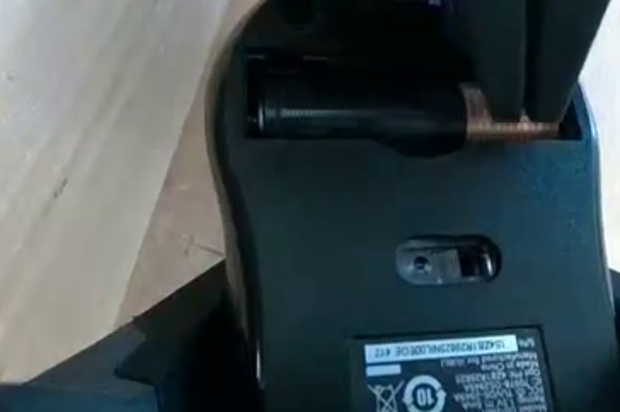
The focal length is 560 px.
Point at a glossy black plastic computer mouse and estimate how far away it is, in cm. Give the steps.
Position in the image: (409, 269)
Opposite edges: (228, 249), (599, 210)
Apparent span = sqrt((599 - 228)^2 + (249 - 210)^2) = 373 px
Physical span: about 5.2 cm
Distance = focal length * physical span / apparent span = 560 * 5.2 / 373 = 7.8 cm
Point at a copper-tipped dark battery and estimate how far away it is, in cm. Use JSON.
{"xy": [385, 111], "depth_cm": 7.8}
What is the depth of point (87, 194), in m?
0.102
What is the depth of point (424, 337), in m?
0.069
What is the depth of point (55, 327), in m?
0.096
